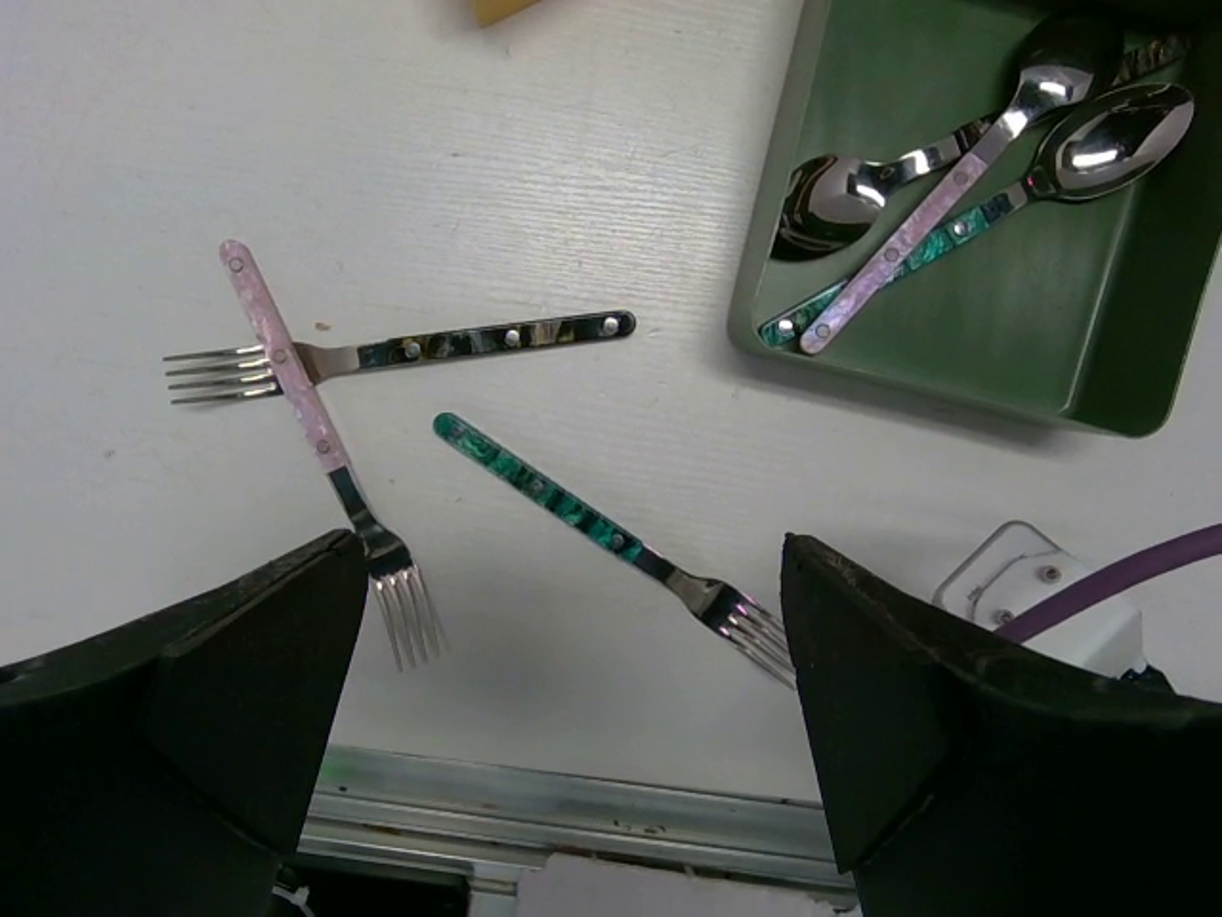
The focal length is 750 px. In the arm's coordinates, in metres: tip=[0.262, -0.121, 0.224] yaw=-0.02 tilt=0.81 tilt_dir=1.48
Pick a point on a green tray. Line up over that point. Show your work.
Green tray: pixel (1028, 323)
Where the gripper would land: (559, 465)
Gap right in the picture: about 0.228 m
Gap up in the picture: about 0.069 m
Picture right, in the arm's axes = (cos(yaw), sin(yaw)) = (cos(-0.02), sin(-0.02)) = (1.000, -0.020)
Picture up, in the arm's axes = (-sin(yaw), cos(yaw)) = (0.020, 1.000)
Move = gap right * picture right + gap up * picture up = 0.228 * (1.000, -0.020) + 0.069 * (0.020, 1.000) = (0.229, 0.064) m
New position = tip + move = (0.262, -0.121) + (0.229, 0.064) = (0.491, -0.057) m
Length of the move = sqrt(0.229^2 + 0.064^2) = 0.238 m
Lined up already (within 0.02 m)? 0.238 >= 0.02, so no
